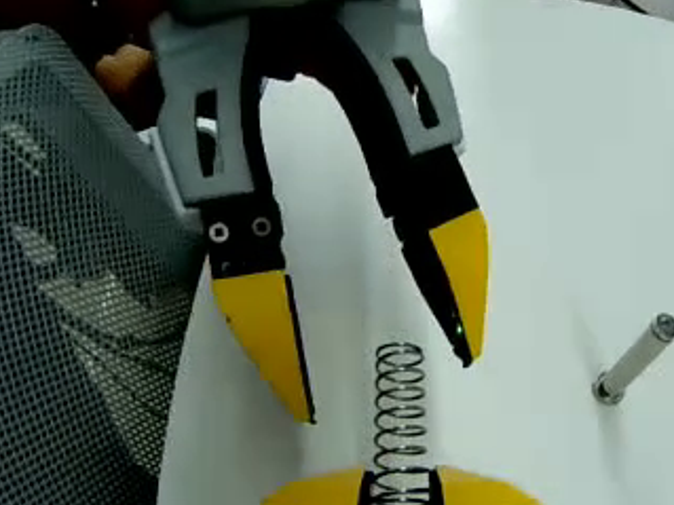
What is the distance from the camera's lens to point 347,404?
0.183m

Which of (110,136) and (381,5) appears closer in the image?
(381,5)

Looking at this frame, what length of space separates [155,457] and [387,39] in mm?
213

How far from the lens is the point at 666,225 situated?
23.3 centimetres

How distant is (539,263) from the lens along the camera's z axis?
0.224 m

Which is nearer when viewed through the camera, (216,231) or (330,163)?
(216,231)

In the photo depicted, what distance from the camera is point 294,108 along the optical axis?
1.120ft

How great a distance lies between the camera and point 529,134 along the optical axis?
30.1cm

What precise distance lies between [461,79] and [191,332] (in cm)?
30.3

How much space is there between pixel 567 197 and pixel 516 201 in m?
0.037

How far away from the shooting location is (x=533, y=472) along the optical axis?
153 mm

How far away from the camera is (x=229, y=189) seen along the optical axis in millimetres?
122

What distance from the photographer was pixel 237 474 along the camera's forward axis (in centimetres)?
16.6

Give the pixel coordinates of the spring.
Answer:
(396, 417)

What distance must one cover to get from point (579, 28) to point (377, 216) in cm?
44.2

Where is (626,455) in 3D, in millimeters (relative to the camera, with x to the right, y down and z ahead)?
(123, 90, 149)

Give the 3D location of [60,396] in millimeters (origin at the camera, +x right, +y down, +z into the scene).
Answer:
(-128, 62, 167)
